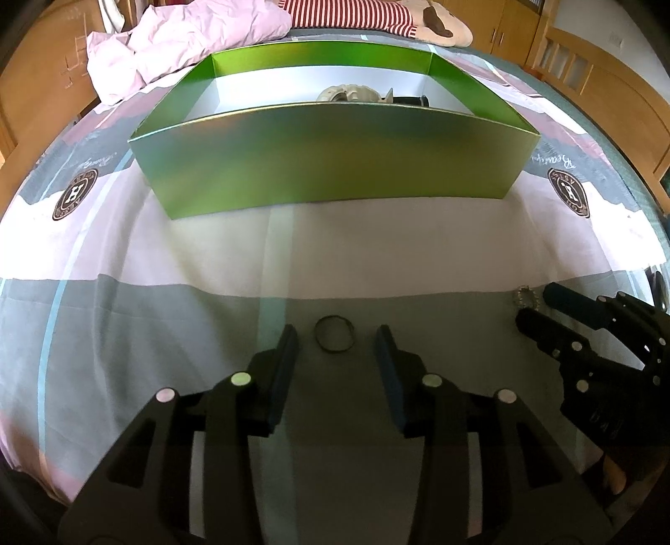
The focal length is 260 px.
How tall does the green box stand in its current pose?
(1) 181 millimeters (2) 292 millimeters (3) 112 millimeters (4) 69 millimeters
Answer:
4
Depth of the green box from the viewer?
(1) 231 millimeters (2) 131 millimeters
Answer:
2
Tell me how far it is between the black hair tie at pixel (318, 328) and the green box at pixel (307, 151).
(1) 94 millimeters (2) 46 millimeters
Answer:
1
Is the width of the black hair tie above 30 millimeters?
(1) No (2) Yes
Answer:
1
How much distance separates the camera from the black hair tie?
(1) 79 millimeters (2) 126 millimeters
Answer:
2
